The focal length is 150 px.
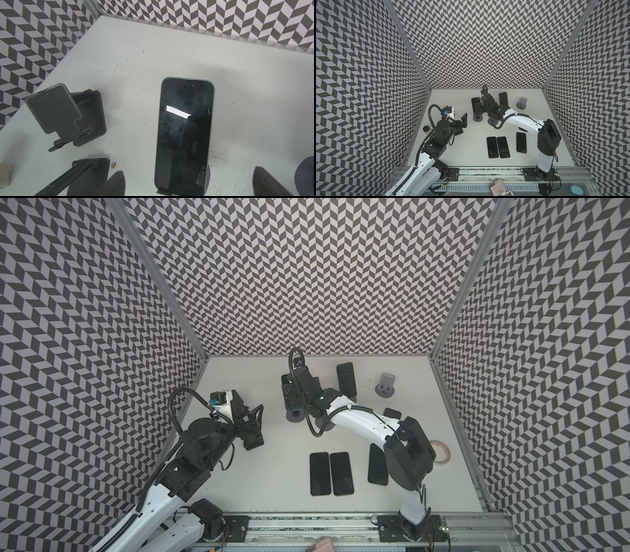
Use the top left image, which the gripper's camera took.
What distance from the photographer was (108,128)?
0.35 m

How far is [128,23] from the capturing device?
1.640 ft

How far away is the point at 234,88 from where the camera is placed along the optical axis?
1.002 ft

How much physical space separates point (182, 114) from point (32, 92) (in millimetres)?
542

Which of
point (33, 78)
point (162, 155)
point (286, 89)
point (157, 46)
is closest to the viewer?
point (162, 155)

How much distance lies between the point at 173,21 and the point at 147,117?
0.29m

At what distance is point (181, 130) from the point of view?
0.613 feet

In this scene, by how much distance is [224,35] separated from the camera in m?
0.39

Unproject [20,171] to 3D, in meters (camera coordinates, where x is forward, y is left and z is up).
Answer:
(0.367, 0.280, -0.143)

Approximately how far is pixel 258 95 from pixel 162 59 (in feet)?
0.83

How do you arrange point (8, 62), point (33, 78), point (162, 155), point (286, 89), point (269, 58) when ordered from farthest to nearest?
point (33, 78), point (8, 62), point (269, 58), point (286, 89), point (162, 155)

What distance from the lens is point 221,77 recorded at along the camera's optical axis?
0.33 meters

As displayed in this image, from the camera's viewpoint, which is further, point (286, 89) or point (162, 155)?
point (286, 89)

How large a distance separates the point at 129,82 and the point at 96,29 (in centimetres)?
26.9

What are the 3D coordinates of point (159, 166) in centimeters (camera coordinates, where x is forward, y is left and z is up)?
(19.9, -0.5, -8.6)

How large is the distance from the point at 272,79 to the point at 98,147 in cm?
40.5

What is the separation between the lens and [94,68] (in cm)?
45.5

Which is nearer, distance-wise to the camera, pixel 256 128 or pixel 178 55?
pixel 256 128

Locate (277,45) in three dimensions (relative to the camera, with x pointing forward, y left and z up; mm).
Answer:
(324, -308, 127)

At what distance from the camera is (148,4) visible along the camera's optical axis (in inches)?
17.49

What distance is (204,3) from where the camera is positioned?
350mm

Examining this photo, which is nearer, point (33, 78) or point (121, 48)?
point (121, 48)

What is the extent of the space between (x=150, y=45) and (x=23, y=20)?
347 millimetres
